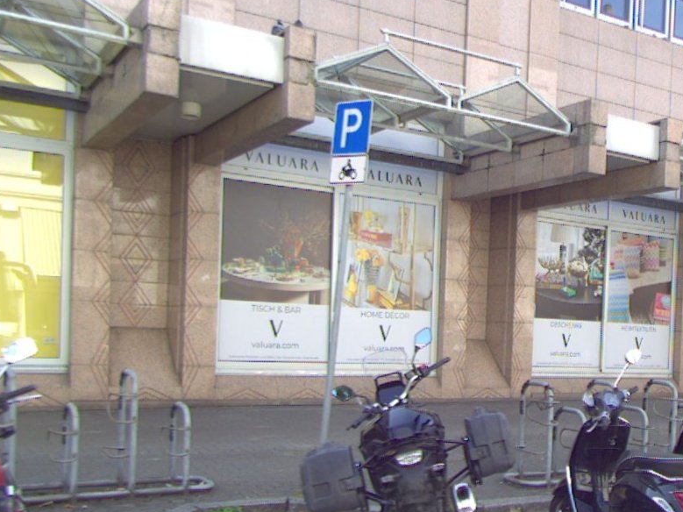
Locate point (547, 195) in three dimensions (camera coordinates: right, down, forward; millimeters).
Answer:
(3264, -942, 13532)

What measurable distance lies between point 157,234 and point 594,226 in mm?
7579

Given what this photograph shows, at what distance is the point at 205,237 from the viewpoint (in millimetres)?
12053

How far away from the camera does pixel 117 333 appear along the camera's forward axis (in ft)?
39.7

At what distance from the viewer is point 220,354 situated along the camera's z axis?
12.3m

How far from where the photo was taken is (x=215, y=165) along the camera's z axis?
40.5ft

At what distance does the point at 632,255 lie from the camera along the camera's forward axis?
1574 centimetres

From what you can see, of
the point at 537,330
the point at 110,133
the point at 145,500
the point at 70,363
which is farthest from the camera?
the point at 537,330

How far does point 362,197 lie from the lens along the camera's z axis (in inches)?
525

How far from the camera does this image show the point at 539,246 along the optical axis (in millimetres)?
14835

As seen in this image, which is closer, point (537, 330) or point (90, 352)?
point (90, 352)

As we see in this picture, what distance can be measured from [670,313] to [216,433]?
1013 cm

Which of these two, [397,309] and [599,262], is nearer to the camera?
[397,309]

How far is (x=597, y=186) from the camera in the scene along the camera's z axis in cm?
1244

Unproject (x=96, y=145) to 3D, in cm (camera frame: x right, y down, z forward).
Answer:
(-298, -128, 1160)

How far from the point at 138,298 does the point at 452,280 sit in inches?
185

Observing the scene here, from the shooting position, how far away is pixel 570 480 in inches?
220

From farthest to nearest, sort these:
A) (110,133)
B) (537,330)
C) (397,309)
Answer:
1. (537,330)
2. (397,309)
3. (110,133)

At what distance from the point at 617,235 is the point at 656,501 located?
11.5 metres

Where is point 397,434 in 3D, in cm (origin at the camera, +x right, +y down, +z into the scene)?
(28, 85, 422)

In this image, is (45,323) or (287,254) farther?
(287,254)

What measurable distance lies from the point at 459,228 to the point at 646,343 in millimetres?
4831

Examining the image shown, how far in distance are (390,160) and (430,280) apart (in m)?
1.89
